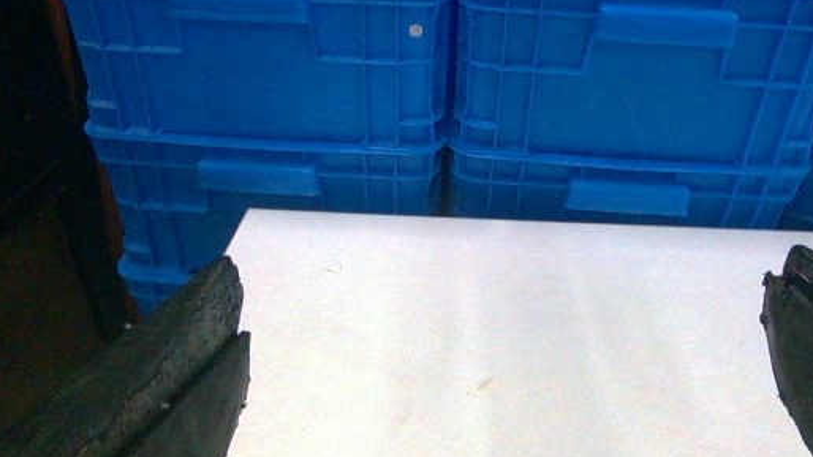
From fingertips to the blue crate at (280, 11), what's the distance?
A: 0.411 m
B: 1.247 m
C: 0.236 m
D: 0.716 m
A: 0.411 m
